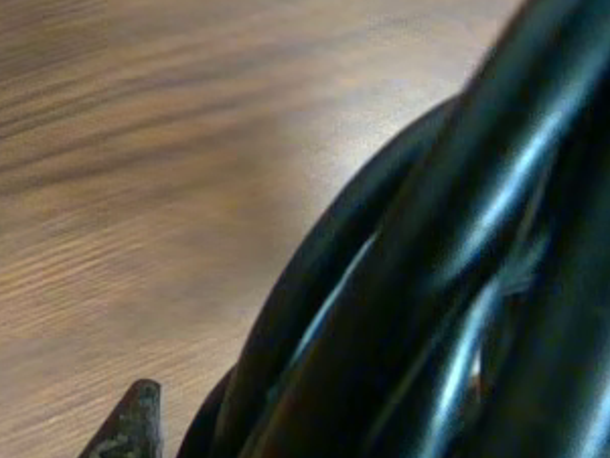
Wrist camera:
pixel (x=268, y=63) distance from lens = 0.23 meters
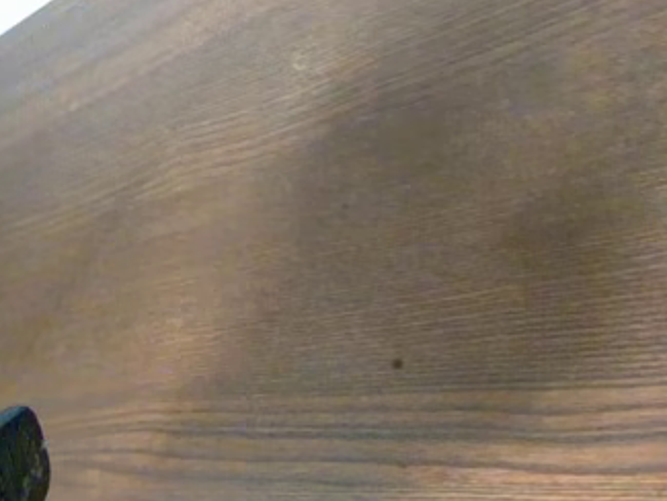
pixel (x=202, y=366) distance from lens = 0.36 meters
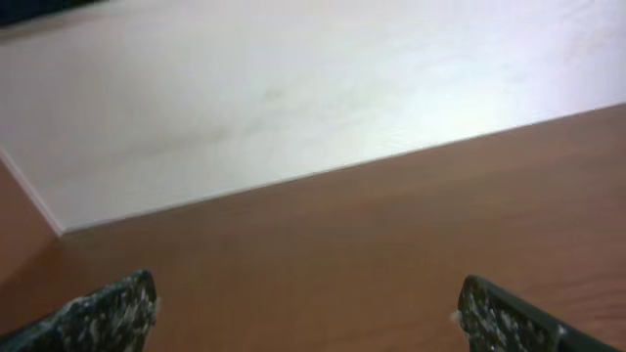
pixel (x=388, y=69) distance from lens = 0.57 meters
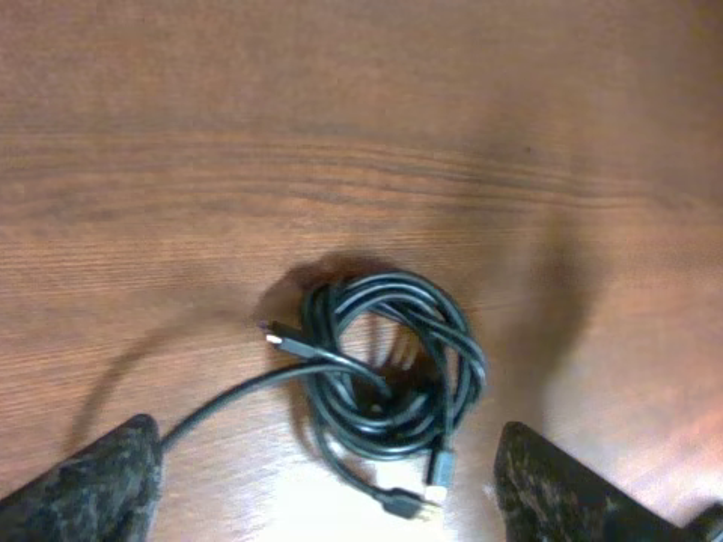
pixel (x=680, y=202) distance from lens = 0.52 meters
